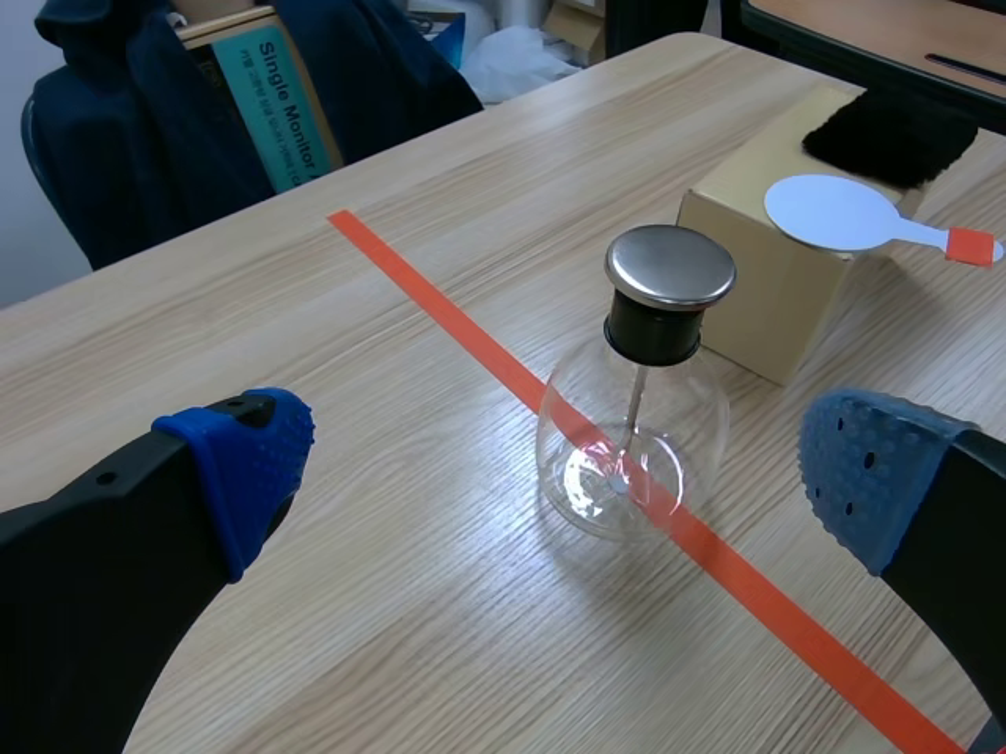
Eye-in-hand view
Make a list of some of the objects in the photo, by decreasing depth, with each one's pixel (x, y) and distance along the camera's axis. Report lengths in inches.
cardboard box: [582, 30], 79.9 in
white plastic bag: [513, 62], 78.1 in
cardboard box: [250, 57], 21.5 in
dark blue jacket: [135, 151], 20.7 in
black furry object: [901, 140], 14.2 in
cardboard box: [783, 296], 13.6 in
white paddle: [824, 211], 13.0 in
orange tape strip: [973, 247], 12.0 in
clear glass bottle: [632, 426], 10.8 in
orange tape strip: [888, 712], 10.6 in

